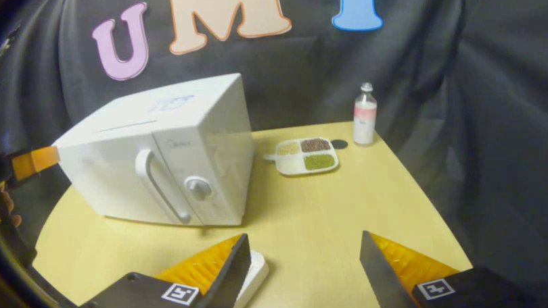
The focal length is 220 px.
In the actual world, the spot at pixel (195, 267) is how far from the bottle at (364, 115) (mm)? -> 551 mm.
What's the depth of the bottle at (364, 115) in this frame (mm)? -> 531 mm.
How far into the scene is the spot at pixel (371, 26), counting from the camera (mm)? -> 506 mm.
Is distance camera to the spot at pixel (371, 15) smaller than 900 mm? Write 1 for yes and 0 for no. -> 1
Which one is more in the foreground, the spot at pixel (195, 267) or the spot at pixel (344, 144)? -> The spot at pixel (195, 267).
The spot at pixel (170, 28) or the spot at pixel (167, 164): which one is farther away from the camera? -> The spot at pixel (170, 28).
